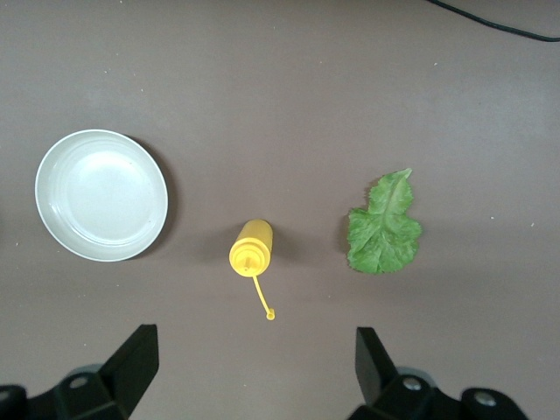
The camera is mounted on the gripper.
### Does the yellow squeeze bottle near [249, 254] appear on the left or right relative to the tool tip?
left

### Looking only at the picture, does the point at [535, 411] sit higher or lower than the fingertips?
lower

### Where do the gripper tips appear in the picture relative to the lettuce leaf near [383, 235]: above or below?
below

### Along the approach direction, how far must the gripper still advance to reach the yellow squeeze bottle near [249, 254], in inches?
roughly 9 in

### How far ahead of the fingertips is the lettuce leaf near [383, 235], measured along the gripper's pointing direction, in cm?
roughly 35 cm

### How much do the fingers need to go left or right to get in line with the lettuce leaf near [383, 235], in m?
0.17 m right

